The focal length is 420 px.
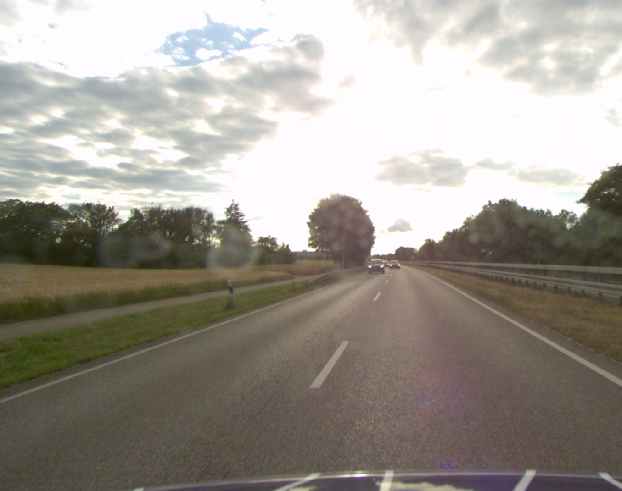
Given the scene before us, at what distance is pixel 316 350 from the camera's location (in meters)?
7.88

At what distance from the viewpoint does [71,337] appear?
48.5 ft

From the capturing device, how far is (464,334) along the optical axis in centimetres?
839

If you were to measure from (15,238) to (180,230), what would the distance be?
2060 centimetres

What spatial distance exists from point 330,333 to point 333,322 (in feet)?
5.15

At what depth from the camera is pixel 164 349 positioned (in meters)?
9.08

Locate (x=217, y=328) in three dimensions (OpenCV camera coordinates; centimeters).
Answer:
(-229, 219, 1158)

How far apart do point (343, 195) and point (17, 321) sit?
51311 millimetres

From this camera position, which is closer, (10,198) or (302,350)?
(302,350)

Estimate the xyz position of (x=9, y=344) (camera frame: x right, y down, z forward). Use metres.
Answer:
(-8.27, 2.85, 13.67)

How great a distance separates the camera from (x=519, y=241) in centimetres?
5519

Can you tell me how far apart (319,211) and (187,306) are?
1743 inches

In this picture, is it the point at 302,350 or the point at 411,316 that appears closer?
the point at 302,350

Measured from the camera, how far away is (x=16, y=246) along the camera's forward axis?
6522 centimetres

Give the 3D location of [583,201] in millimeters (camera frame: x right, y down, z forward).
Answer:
(24129, -3914, 33097)

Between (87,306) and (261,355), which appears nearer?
(261,355)

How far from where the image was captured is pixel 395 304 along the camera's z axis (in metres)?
14.9

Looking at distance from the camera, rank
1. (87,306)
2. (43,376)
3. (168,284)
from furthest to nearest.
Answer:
1. (168,284)
2. (87,306)
3. (43,376)

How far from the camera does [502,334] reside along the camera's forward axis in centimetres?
807

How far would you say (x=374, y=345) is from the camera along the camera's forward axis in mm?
7889

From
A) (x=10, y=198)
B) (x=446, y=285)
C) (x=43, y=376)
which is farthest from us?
(x=10, y=198)

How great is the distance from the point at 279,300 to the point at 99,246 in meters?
54.5

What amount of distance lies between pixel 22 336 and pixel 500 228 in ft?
219
